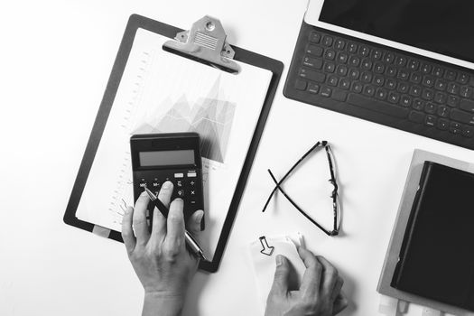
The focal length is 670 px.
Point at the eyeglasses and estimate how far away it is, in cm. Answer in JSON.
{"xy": [331, 181], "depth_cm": 98.8}
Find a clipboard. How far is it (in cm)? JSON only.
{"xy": [110, 99], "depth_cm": 98.8}
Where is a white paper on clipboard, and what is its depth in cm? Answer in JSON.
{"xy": [168, 111], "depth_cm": 98.5}
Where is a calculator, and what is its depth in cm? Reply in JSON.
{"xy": [169, 167], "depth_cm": 97.4}
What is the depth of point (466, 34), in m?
0.962
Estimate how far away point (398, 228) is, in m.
0.991
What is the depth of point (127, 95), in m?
0.985
